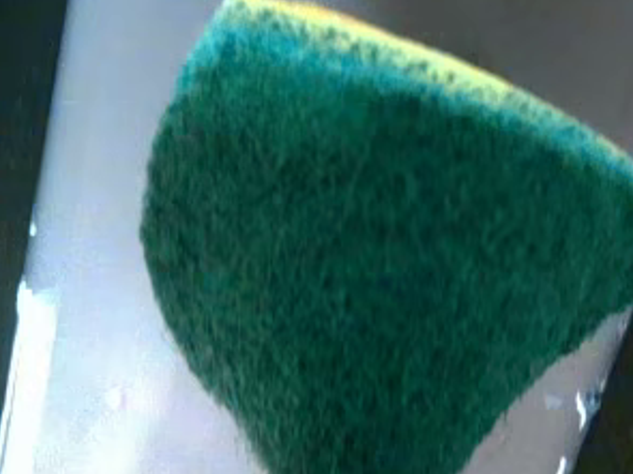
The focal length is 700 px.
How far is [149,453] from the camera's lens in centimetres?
22.1

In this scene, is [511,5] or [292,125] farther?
[511,5]

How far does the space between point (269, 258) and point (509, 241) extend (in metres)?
0.023

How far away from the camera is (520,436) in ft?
0.661

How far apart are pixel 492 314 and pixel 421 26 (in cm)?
13.1

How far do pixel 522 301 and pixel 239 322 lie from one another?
0.093 feet

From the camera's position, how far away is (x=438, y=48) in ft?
0.599

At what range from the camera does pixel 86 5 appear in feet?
0.643

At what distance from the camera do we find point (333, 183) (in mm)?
66

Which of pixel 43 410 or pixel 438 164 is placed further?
pixel 43 410

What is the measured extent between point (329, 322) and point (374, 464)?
15 millimetres

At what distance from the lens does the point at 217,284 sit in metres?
0.071

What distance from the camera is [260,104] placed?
0.068m

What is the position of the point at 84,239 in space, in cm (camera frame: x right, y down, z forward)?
(-6.8, 0.1, 20.9)

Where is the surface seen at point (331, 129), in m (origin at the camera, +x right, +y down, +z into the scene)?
(0.001, -0.010, 0.066)

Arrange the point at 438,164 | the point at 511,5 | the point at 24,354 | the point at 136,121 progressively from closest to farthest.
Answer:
the point at 438,164 < the point at 511,5 < the point at 136,121 < the point at 24,354

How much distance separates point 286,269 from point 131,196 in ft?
0.479

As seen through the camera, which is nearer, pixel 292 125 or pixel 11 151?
pixel 292 125

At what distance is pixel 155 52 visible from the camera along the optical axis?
195mm

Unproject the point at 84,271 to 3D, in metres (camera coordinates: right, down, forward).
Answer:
(-0.069, 0.010, 0.212)

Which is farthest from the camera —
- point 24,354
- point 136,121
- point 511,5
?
point 24,354

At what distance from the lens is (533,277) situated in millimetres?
68
